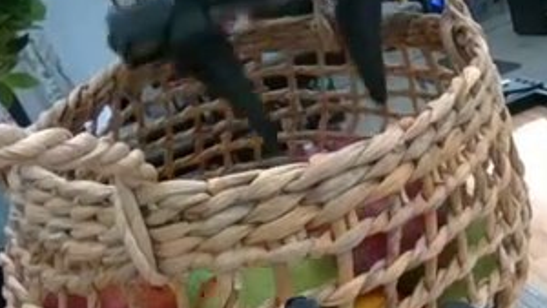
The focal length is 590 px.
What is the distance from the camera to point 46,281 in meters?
0.23

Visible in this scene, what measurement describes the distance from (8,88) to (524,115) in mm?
593

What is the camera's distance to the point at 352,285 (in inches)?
8.18

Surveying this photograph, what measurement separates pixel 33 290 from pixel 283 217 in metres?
0.11

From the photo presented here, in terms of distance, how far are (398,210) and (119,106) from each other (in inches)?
9.90

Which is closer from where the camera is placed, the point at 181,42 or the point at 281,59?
the point at 181,42

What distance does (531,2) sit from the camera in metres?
4.89

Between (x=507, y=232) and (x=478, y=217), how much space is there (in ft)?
0.08

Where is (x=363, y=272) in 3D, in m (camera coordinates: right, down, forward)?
(0.033, 0.044, 0.212)

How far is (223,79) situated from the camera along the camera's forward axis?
0.33m

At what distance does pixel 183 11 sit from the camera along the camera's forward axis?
31.9 cm

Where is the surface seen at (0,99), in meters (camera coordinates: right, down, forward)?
(-0.274, -0.053, 0.635)

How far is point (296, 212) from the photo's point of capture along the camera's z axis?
0.20 meters

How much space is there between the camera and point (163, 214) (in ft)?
0.66

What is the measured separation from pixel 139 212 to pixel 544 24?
17.583 feet

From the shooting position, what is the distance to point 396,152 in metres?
0.22

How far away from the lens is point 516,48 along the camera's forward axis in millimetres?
4858

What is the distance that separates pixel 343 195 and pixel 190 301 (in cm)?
6.6

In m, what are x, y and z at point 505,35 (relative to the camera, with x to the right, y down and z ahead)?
(2.144, -1.086, 5.355)
